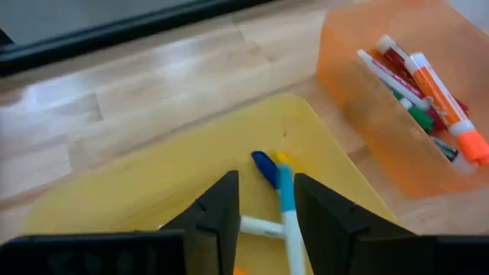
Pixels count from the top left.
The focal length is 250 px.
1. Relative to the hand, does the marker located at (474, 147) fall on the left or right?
For the marker located at (474, 147), it's right.
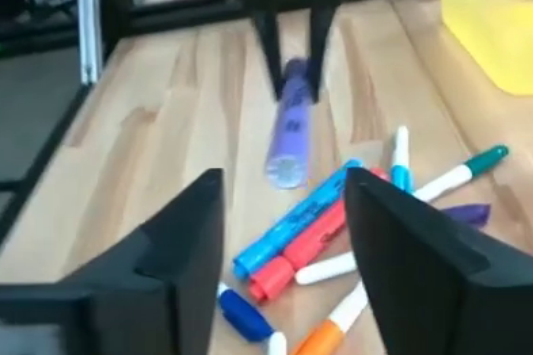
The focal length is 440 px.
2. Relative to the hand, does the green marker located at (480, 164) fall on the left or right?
For the green marker located at (480, 164), it's right.
